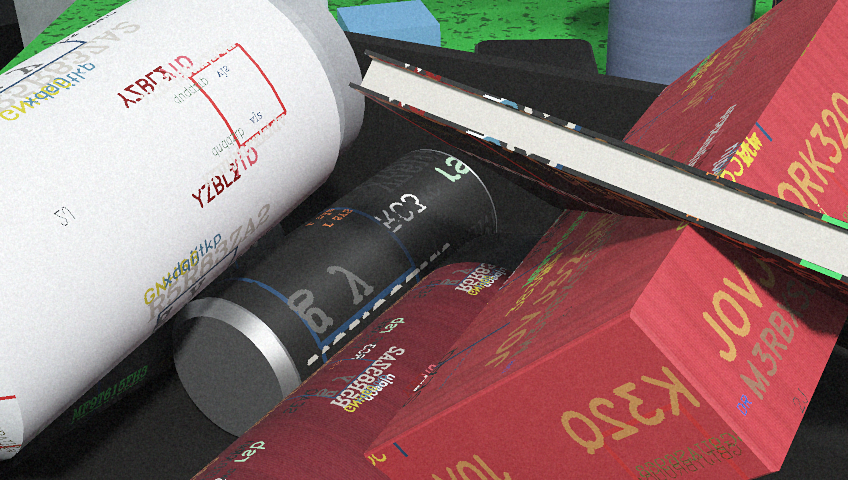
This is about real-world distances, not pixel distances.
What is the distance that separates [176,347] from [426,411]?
5.46 inches

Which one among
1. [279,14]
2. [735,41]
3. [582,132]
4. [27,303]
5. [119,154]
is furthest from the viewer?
[735,41]

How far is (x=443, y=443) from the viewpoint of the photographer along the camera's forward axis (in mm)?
227

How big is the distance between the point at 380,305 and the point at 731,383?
189mm

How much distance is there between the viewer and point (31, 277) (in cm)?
24.2

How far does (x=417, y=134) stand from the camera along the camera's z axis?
1.603ft

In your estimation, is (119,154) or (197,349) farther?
(197,349)

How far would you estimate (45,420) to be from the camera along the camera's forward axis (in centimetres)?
25.9

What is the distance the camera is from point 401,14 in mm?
604

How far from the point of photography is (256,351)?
32.6 centimetres

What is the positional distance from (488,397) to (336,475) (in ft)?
0.161

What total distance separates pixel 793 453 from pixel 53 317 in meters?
0.227

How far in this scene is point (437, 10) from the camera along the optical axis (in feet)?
2.535

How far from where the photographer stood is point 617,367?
7.36 inches

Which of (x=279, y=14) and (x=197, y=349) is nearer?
(x=279, y=14)

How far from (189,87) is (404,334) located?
0.086 meters

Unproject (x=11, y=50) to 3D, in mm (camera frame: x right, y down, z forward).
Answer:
(-1299, -597, 3411)

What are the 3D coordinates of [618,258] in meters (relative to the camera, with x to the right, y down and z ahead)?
(0.039, 0.004, 0.215)

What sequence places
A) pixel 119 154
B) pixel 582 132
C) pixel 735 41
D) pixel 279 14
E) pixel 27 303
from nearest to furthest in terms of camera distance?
pixel 582 132
pixel 27 303
pixel 119 154
pixel 279 14
pixel 735 41

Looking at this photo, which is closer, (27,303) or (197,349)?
(27,303)

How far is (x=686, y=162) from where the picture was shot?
0.792ft

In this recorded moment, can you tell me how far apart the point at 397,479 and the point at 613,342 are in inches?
3.15

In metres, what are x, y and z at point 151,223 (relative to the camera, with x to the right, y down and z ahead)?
(-0.067, -0.004, 0.267)
